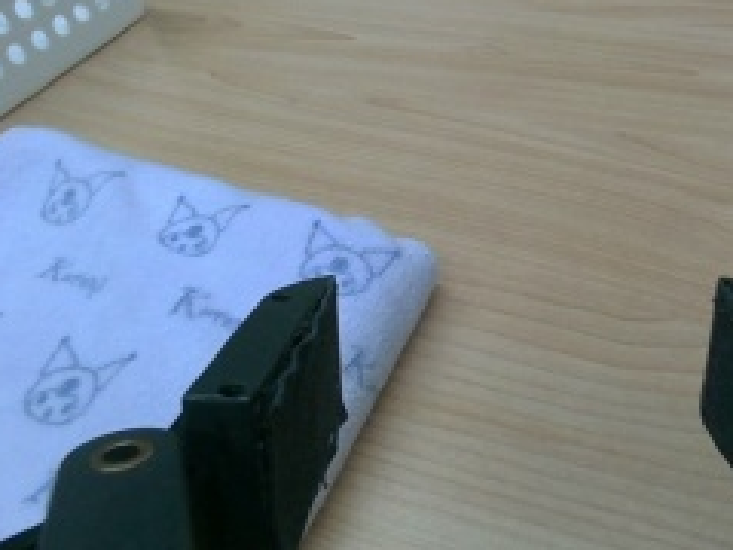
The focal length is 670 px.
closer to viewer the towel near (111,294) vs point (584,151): towel near (111,294)
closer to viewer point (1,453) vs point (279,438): point (279,438)
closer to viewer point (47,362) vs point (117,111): point (47,362)
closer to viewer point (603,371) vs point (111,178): point (603,371)
